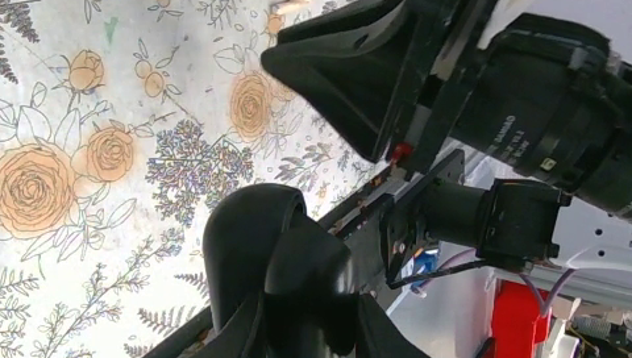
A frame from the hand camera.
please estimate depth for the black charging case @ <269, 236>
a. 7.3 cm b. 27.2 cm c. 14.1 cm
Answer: c
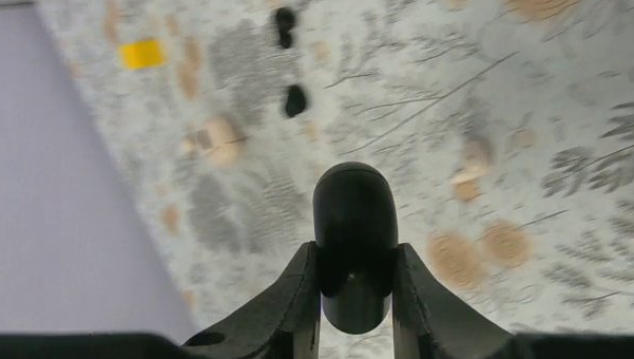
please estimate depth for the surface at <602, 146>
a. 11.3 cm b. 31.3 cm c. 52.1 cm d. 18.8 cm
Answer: d
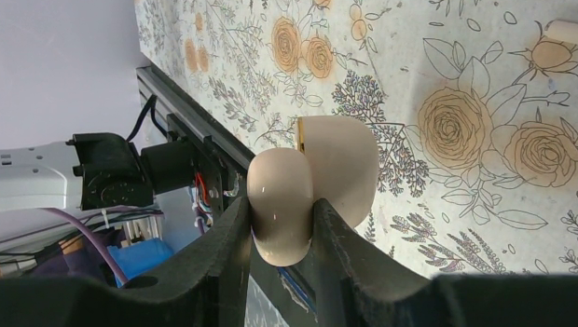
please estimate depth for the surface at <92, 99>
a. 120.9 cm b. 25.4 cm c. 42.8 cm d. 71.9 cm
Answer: d
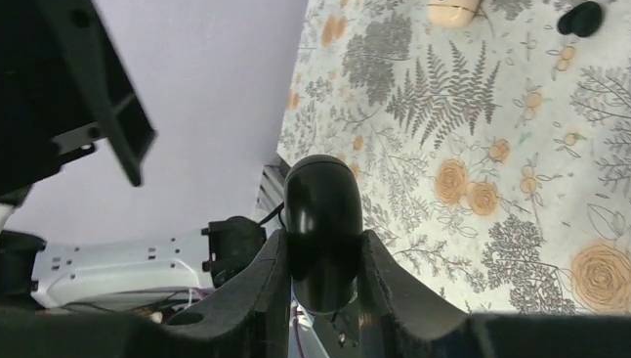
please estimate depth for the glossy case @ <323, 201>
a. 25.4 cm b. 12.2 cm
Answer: b
